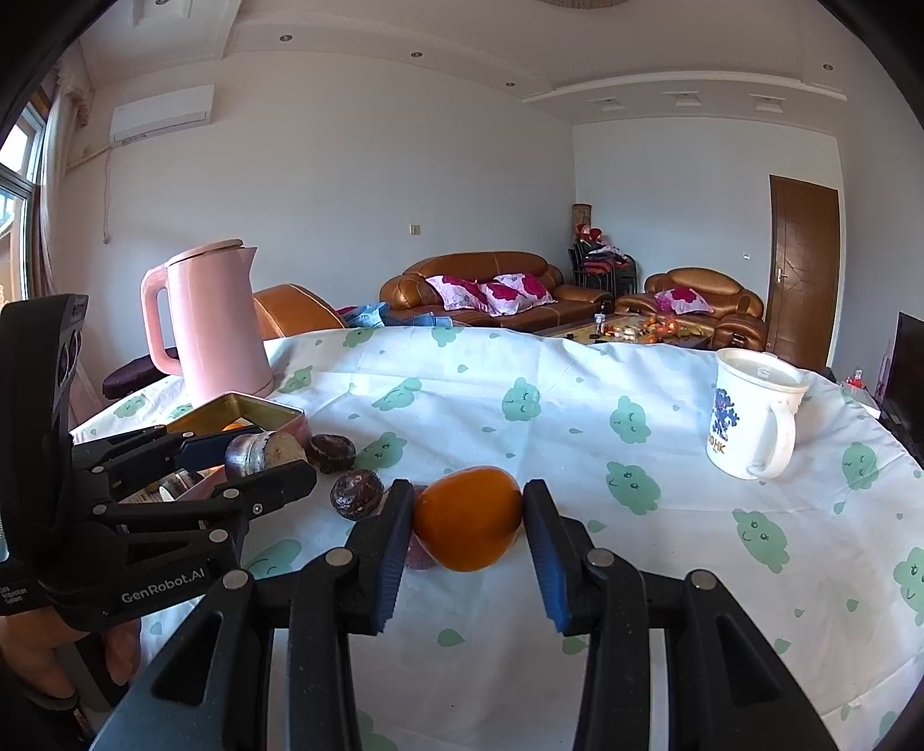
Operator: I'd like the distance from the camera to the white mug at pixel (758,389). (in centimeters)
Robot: 20.8
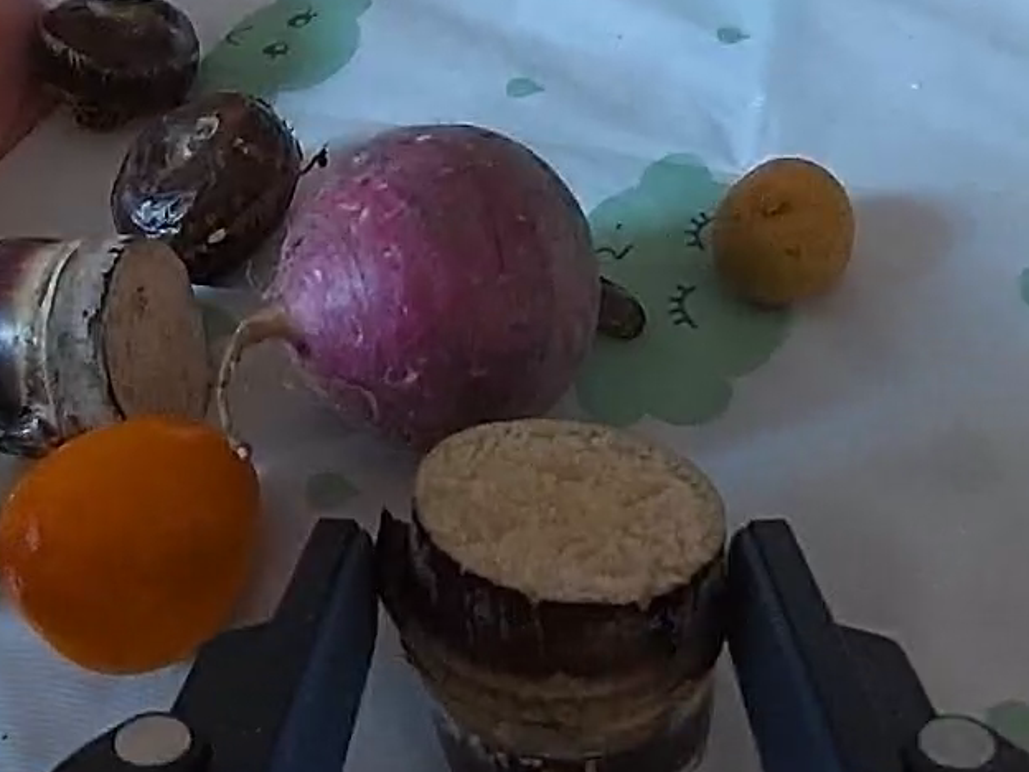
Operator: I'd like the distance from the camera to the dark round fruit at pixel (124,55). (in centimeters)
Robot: 22.2
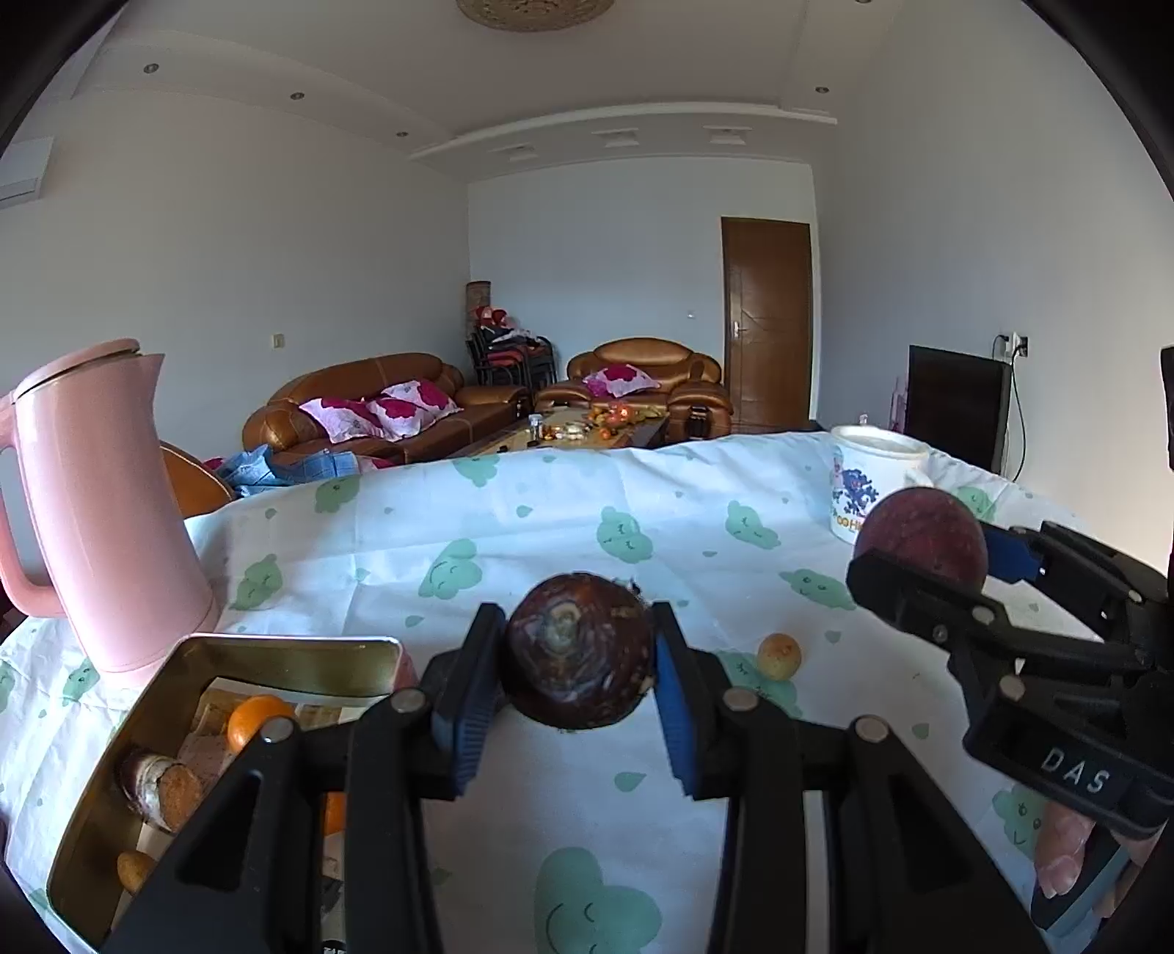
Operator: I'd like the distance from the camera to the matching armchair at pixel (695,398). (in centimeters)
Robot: 325.3
